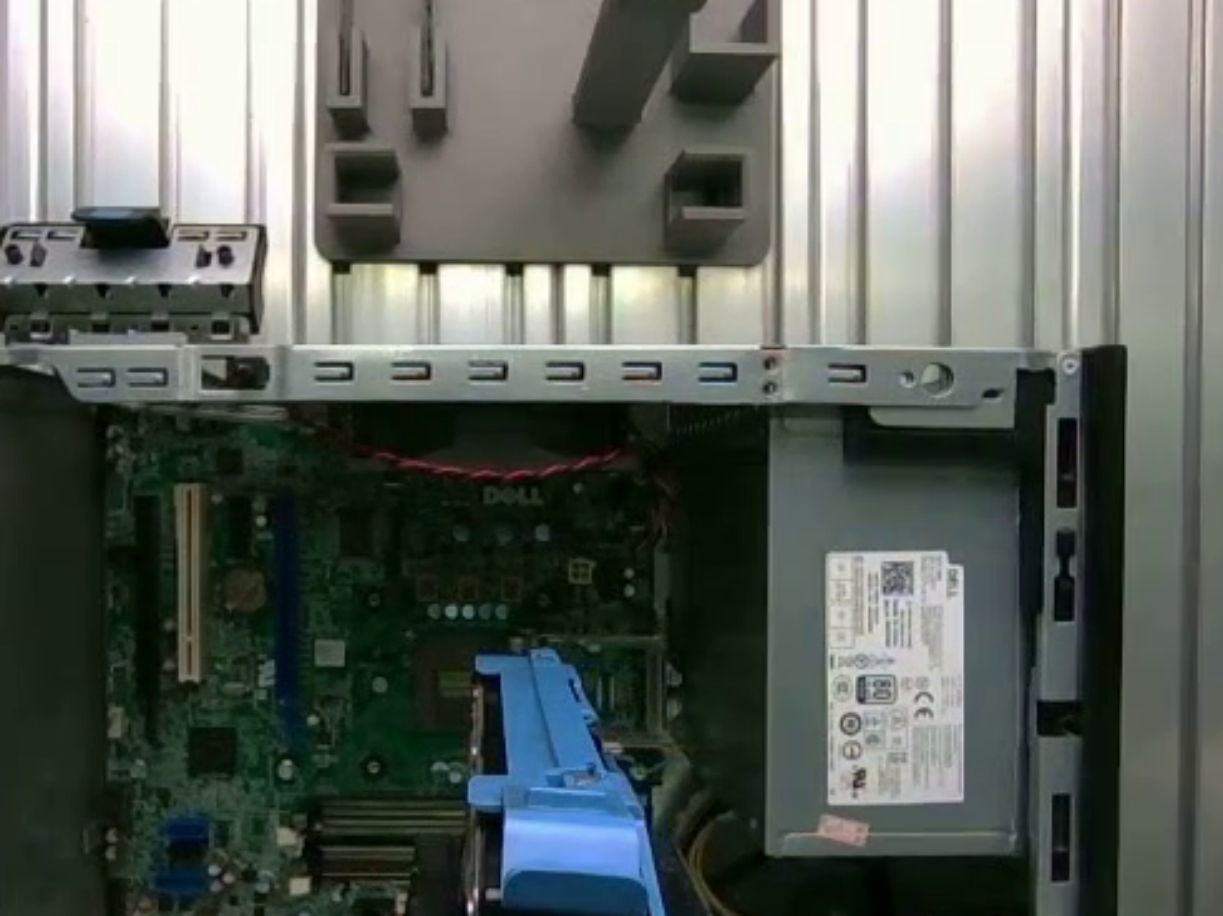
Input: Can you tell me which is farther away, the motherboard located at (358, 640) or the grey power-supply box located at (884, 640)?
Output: motherboard
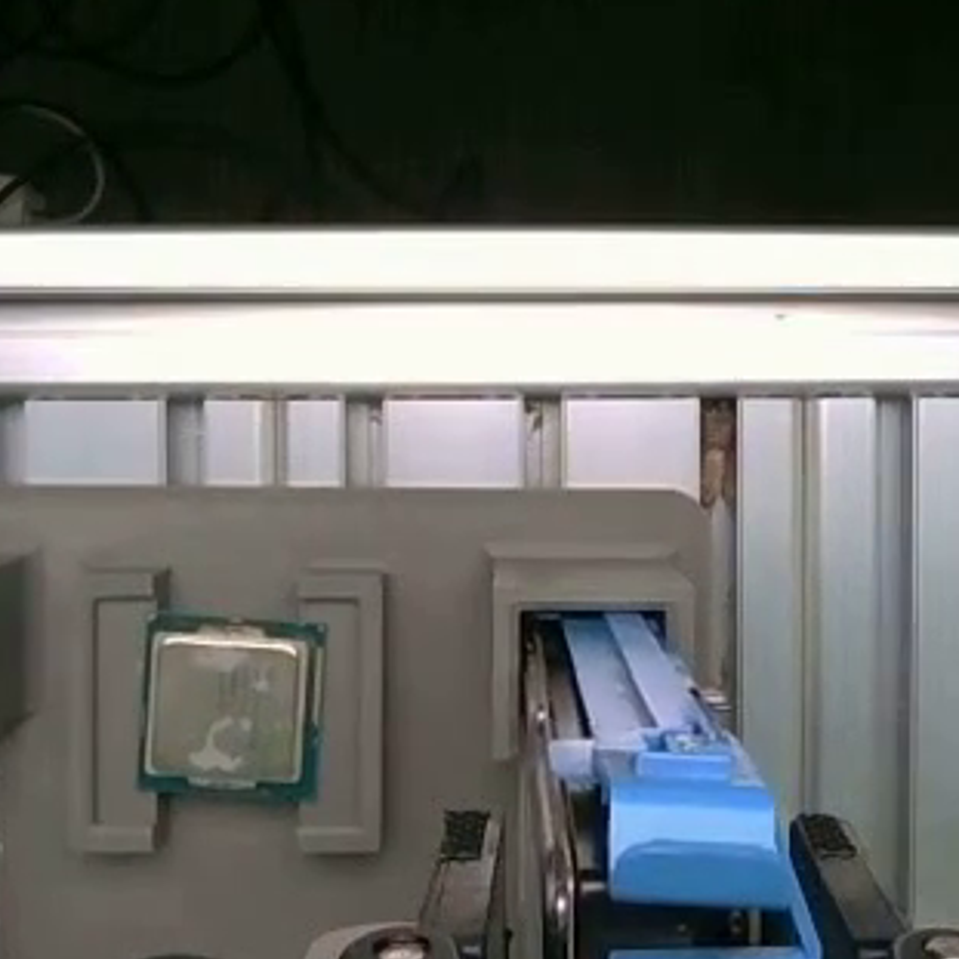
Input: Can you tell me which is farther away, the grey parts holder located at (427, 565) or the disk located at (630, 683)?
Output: grey parts holder
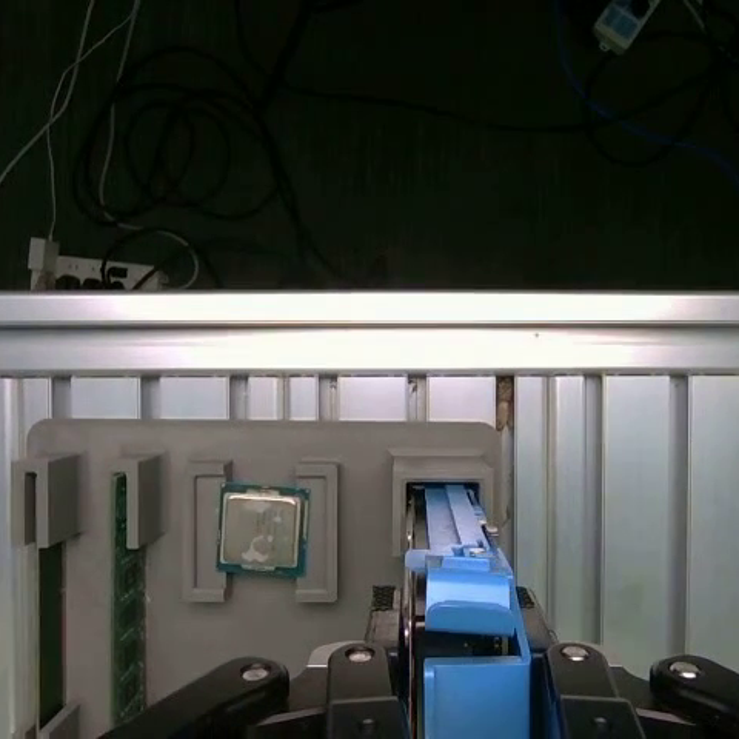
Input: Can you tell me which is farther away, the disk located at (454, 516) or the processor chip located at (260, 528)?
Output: processor chip
